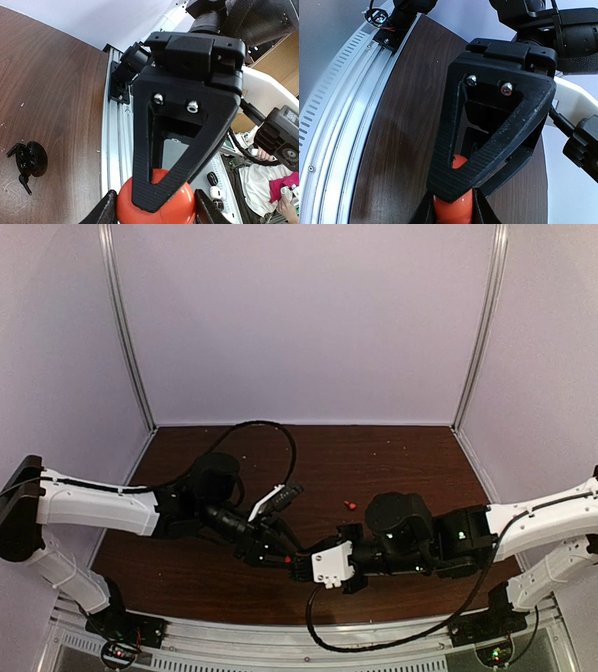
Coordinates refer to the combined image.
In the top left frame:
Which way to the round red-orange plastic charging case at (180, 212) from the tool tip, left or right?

right

